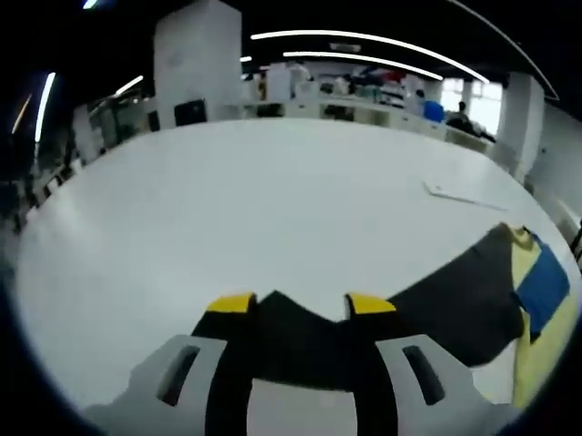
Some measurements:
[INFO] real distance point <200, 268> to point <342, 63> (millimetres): 6666
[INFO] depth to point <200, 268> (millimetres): 171
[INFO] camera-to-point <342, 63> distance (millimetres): 4576
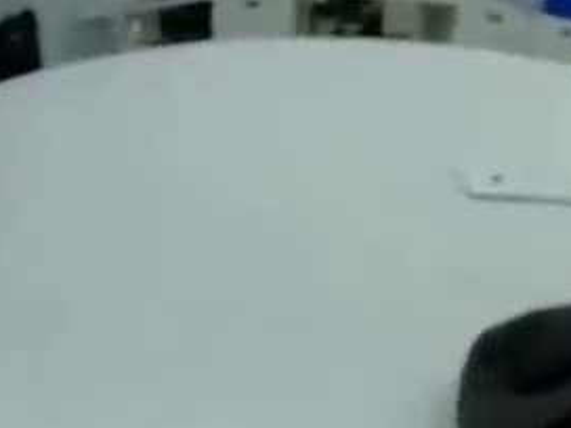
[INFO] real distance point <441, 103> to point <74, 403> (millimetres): 481
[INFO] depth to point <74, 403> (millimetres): 198
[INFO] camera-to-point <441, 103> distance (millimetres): 505
